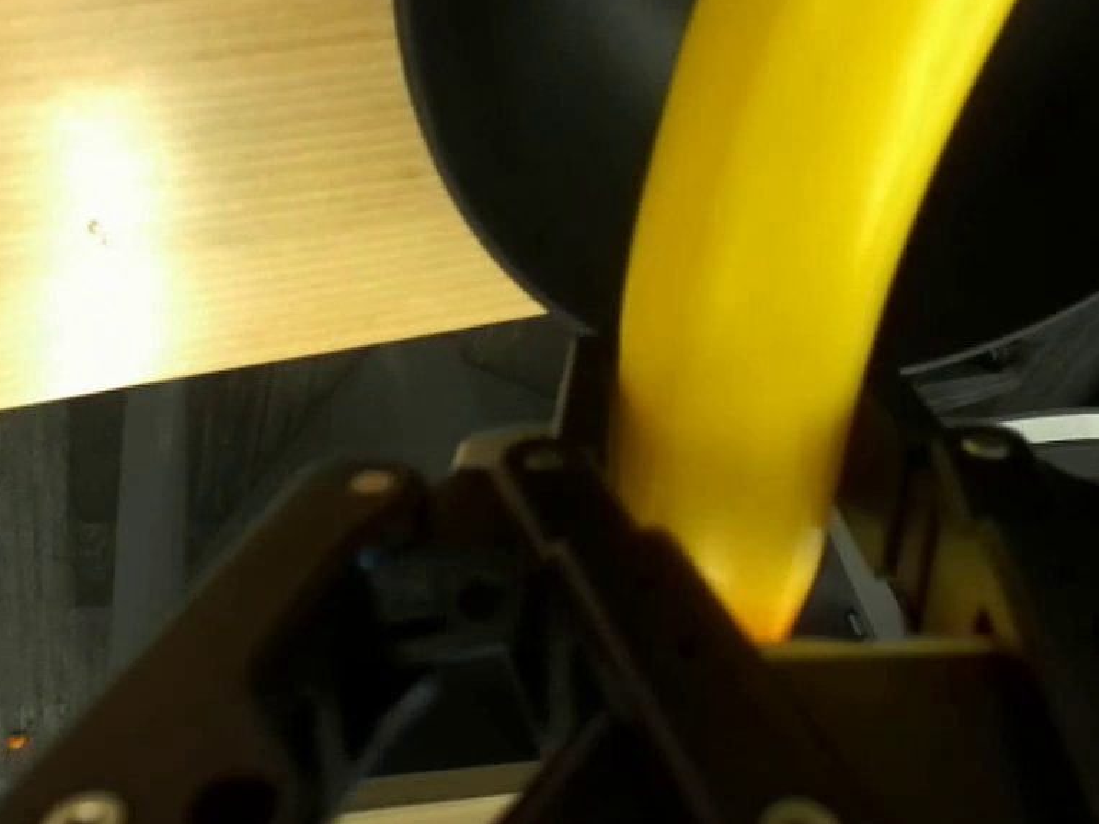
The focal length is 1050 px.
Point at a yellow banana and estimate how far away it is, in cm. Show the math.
Position in the image: (837, 115)
Opposite edges: (656, 139), (906, 240)
Size in pixels = sqrt((906 - 656)^2 + (240 - 139)^2) = 270 px
Physical size: about 3.3 cm
Depth = focal length * physical size / size in pixels = 1050 * 3.3 / 270 = 12.8 cm
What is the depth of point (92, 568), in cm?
127.2
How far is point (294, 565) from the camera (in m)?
0.10
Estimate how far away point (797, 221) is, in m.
0.12
